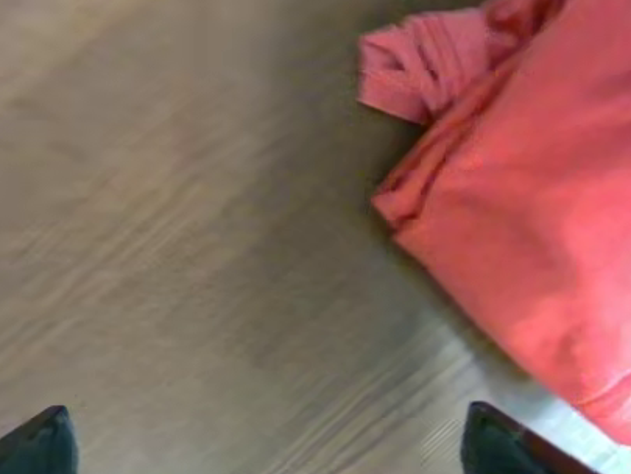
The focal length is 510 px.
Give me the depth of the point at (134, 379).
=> Approx. 10.1 in.
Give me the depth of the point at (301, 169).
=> Approx. 10.8 in.
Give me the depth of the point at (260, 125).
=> Approx. 10.6 in.
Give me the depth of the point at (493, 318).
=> Approx. 10.8 in.
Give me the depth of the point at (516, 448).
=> Approx. 3.0 in.
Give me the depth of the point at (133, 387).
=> Approx. 10.1 in.
